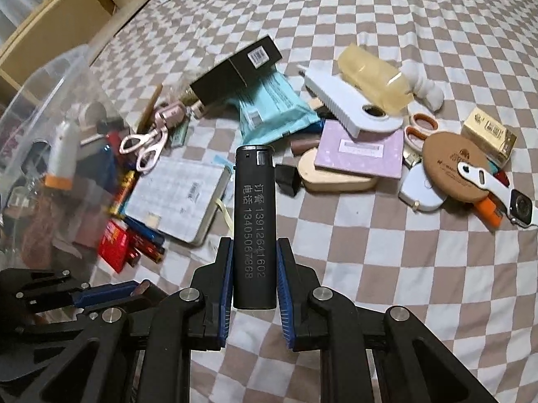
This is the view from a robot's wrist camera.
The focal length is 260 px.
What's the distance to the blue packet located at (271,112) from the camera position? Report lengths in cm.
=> 30.1 centimeters.
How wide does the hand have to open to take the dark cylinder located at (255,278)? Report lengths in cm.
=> 1.9 centimeters.
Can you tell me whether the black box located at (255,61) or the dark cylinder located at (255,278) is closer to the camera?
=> The dark cylinder.
